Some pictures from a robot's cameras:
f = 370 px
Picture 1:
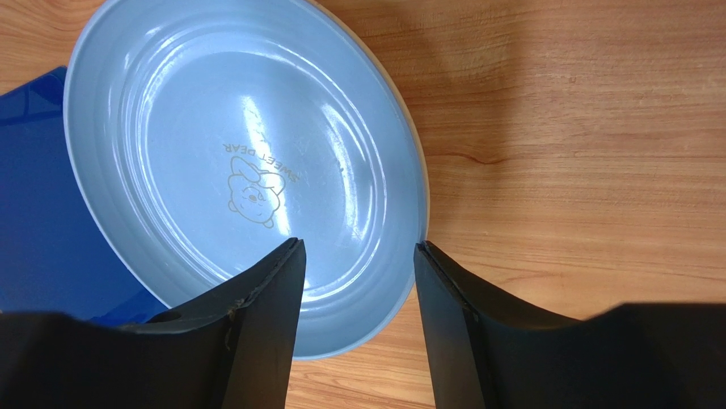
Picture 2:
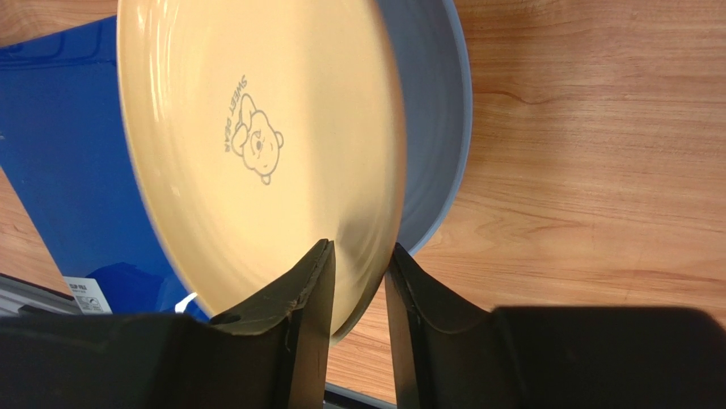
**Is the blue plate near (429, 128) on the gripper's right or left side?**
right

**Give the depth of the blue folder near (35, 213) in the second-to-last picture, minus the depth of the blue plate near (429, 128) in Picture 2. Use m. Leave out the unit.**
0.11

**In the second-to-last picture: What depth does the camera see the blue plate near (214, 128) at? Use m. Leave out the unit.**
0.20

